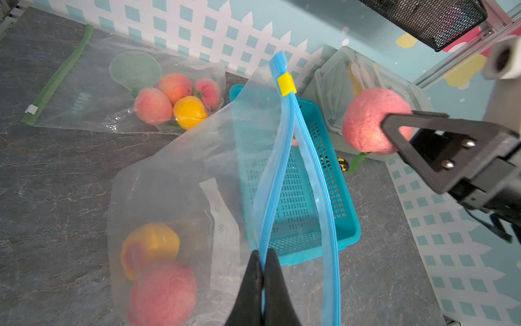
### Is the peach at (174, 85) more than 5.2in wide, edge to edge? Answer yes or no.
No

